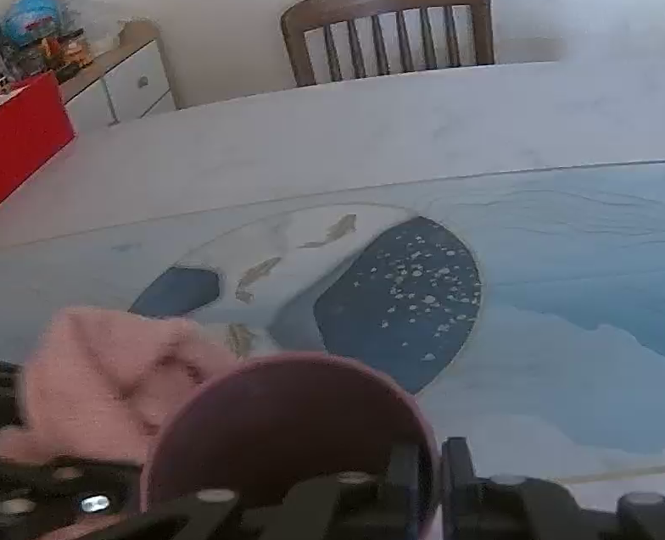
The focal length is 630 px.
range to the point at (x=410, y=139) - 56.5 centimetres.
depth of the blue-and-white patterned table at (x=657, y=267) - 33.9 centimetres.
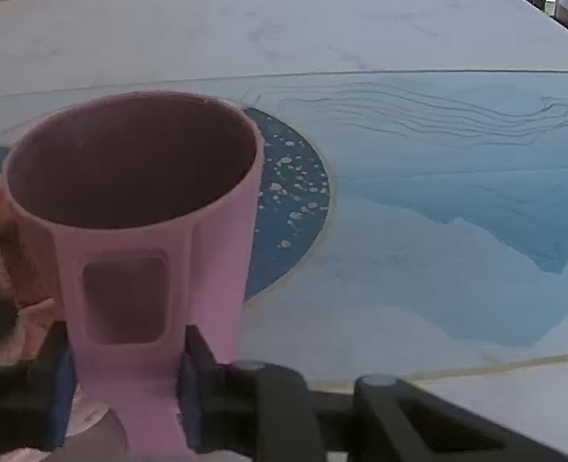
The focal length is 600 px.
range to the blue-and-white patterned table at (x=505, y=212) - 31.8 centimetres.
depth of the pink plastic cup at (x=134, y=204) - 18.3 centimetres.
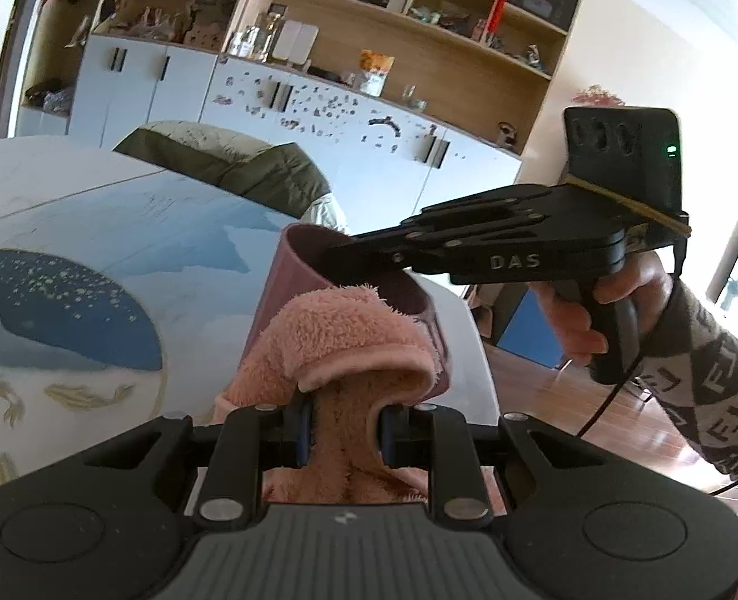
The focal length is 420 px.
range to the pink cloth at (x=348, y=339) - 11.4 centimetres.
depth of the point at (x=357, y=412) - 11.5 centimetres.
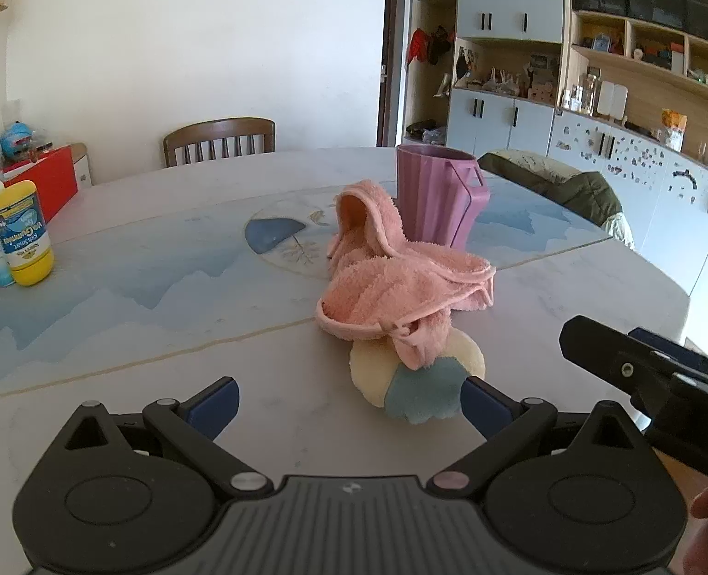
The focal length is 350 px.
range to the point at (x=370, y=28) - 122.5 centimetres.
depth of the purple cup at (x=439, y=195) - 29.4 centimetres.
